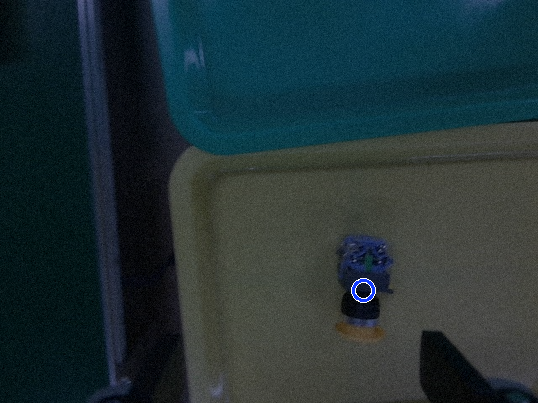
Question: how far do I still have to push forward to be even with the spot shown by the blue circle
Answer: about 116 millimetres

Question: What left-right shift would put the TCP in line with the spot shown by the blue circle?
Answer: 53 millimetres to the right

